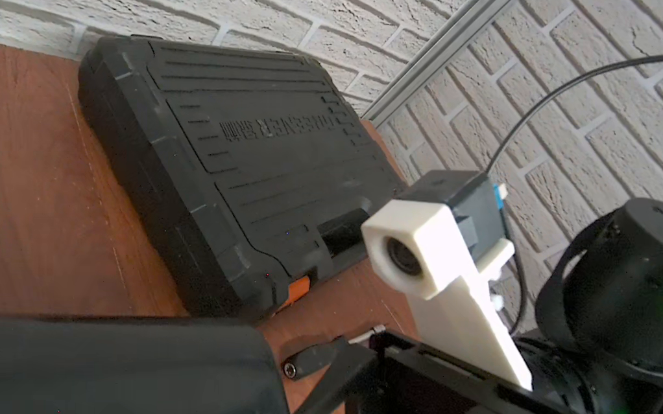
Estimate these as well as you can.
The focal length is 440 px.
What distance is the spot at <549, 155> from the camera at, in mm?
741

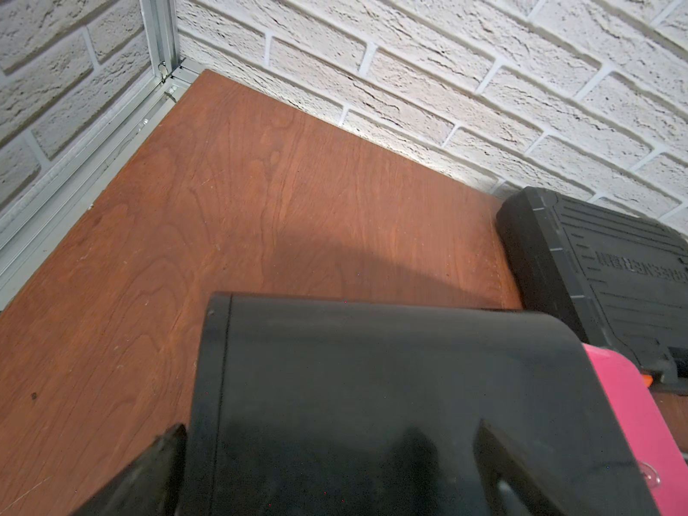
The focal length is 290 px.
What distance is the spot at <557, 167> from the camera at, in mm?
522

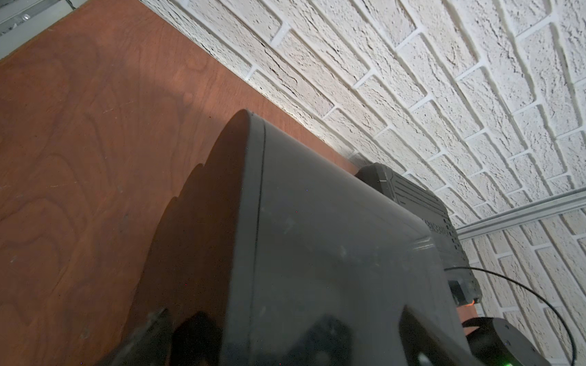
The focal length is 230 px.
What distance is the spot at <434, 232> from the camera at, in mm?
533

